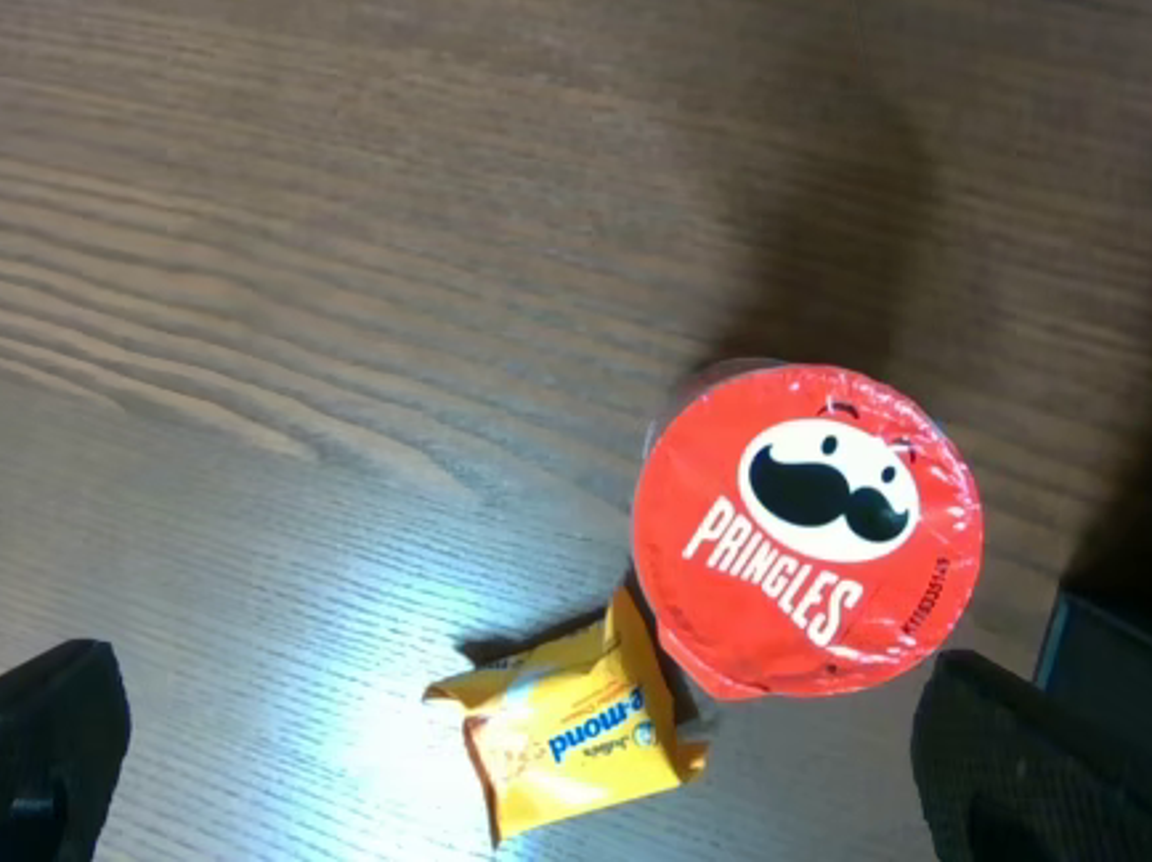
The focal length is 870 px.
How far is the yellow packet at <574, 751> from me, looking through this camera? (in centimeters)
26.3 cm.
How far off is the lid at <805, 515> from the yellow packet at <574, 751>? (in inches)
4.9 in.
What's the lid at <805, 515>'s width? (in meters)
0.069 m.
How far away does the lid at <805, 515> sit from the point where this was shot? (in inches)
7.1 in.
